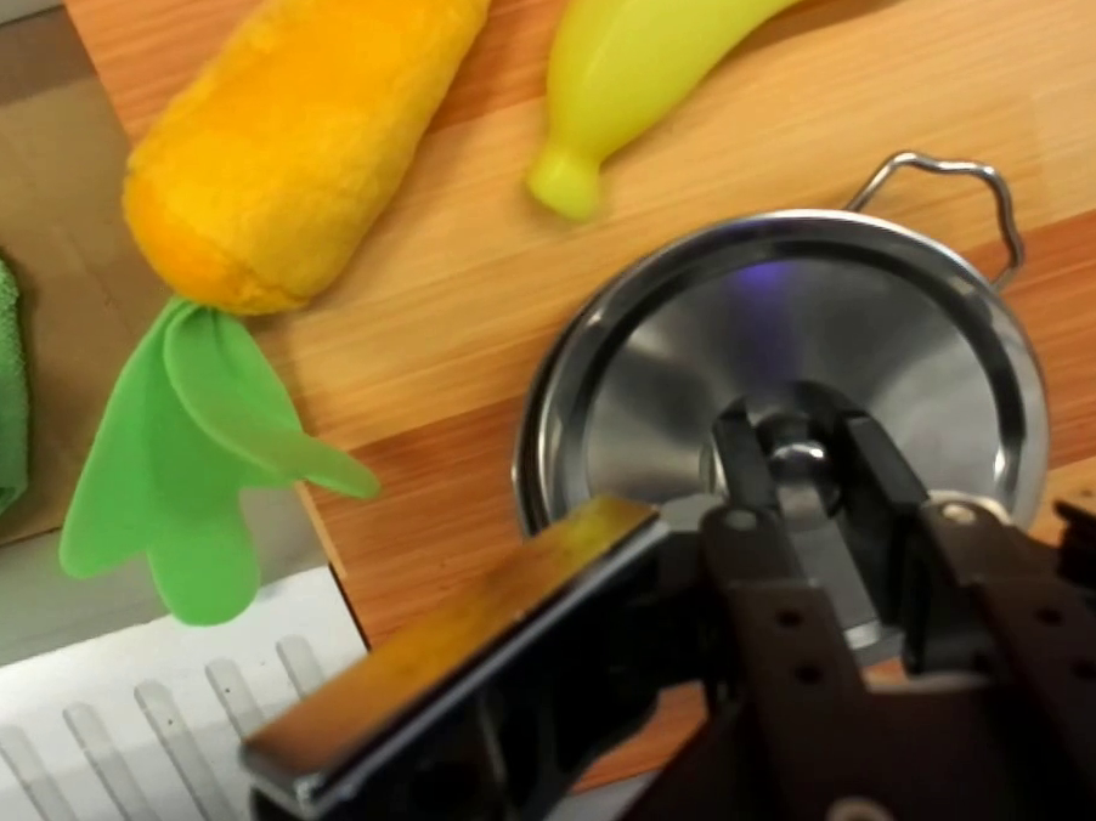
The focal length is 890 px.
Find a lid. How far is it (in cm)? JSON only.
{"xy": [801, 296], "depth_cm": 17.3}
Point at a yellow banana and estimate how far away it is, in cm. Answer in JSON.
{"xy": [672, 3], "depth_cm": 16.2}
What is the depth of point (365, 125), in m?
0.159
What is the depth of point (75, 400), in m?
0.297
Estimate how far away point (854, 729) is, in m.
0.080
